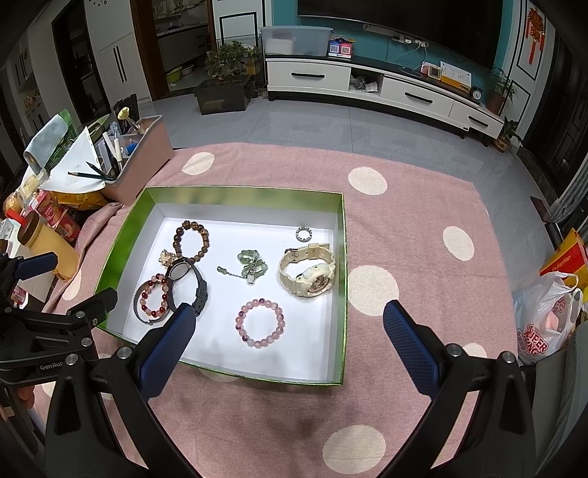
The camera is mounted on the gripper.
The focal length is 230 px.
Q1. How far from the camera would you say the spot at x=326, y=154 is?
a) 25.3 cm b) 41.1 cm
A1. b

Q2. Distance of the spot at x=260, y=205 from the lens?
a) 14.4 cm b) 28.8 cm
A2. b

Q3. What's the spatial distance between the spot at x=394, y=118 and the spot at x=326, y=154?
a) 306.4 cm b) 145.3 cm
A3. b

Q4. Which is the closer of the two, the spot at x=415, y=283 or the spot at x=394, y=118?
a) the spot at x=415, y=283 b) the spot at x=394, y=118
A4. a

Q5. I'd like to know which is nearer the camera: the spot at x=265, y=216 or the spot at x=243, y=411.
a) the spot at x=265, y=216 b) the spot at x=243, y=411
A5. b

Q6. what's the real distance the spot at x=243, y=411 to the spot at x=415, y=283
a) 65.8 cm b) 41.7 cm c) 16.8 cm d) 26.5 cm
A6. d

Q7. How far are the spot at x=272, y=63 and the spot at x=265, y=216 from each other?
a) 152.4 cm b) 226.5 cm c) 102.5 cm
A7. a

Q8. Is the gap between the camera and the spot at x=272, y=63 smaller than 260 cm?
a) No b) Yes
A8. b

